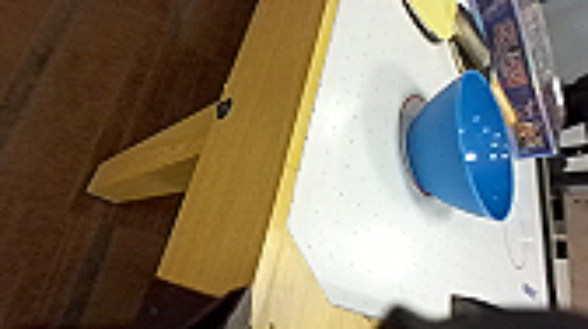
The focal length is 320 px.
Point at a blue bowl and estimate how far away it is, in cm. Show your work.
Pixel: (456, 145)
Edge pixels: (450, 84), (466, 209)
Size in pixels = √((466 - 450)² + (209 - 84)²) = 126 px
Physical size ≈ 12.4 cm
Depth = focal length · physical size / size in pixels = 320 · 12.4 / 126 = 31.5 cm
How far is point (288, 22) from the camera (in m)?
0.30
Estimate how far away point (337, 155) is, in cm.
27.0
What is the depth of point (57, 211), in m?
0.77
